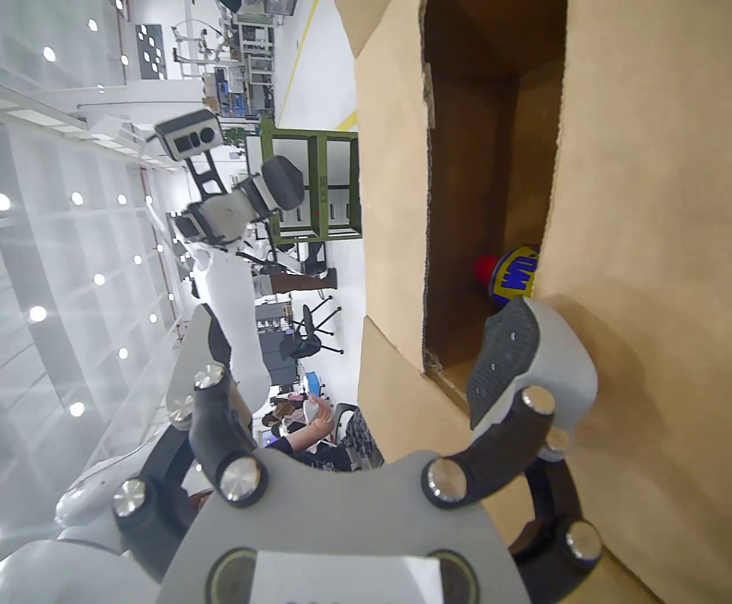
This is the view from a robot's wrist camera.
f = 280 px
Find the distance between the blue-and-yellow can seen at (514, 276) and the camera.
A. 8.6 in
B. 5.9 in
A. 8.6 in
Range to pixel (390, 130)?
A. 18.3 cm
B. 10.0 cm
A. 18.3 cm
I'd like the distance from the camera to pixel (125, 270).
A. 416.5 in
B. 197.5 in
B. 197.5 in
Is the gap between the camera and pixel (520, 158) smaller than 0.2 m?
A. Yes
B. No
B. No
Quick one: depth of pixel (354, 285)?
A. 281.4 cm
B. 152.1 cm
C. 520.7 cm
A. 281.4 cm
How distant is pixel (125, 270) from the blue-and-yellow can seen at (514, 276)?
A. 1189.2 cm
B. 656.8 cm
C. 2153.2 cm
B. 656.8 cm
